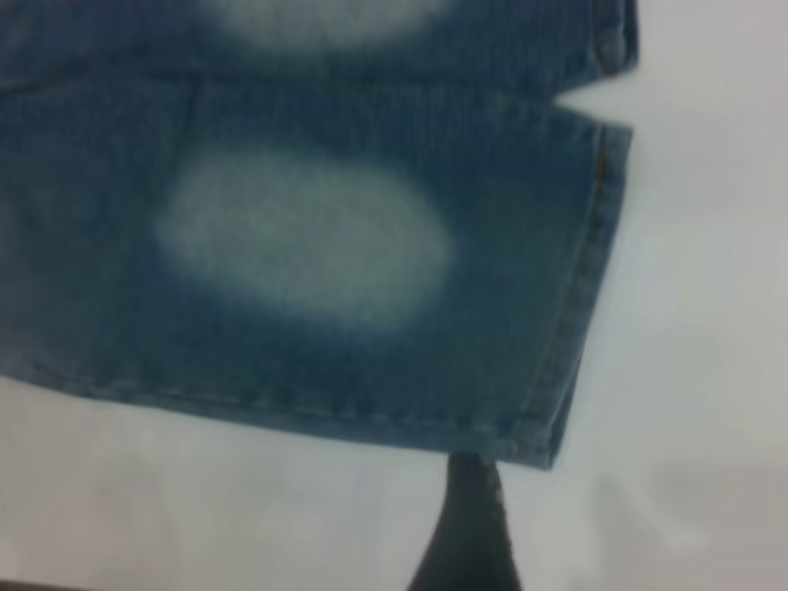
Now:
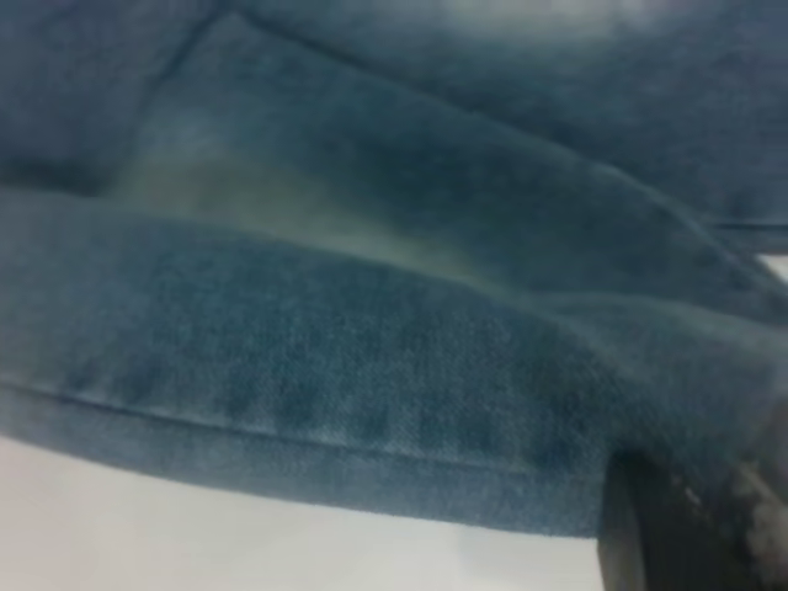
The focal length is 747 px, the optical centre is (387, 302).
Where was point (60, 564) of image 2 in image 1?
[184, 432]
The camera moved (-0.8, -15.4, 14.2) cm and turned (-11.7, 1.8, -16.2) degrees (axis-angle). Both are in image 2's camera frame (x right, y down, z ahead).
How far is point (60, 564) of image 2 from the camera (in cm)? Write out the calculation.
In image 1: (184, 432)
Lens distortion: small
With the camera's turn undone = (184, 432) rotated by (11.7, -1.8, 16.2) degrees = (153, 216)
Parallax in y = 216 − 564 = -348 px
Pixels from centre = 216 − 302 = -86 px
Depth = (focal length × move down − pixels from centre × move ahead) ÷ parallax = (747 × (-15.4) − (-86) × 14.2) ÷ (-348) = (-11503.8 − (-1221.2)) ÷ (-348) = -10282.6 ÷ (-348) = 29.5 cm
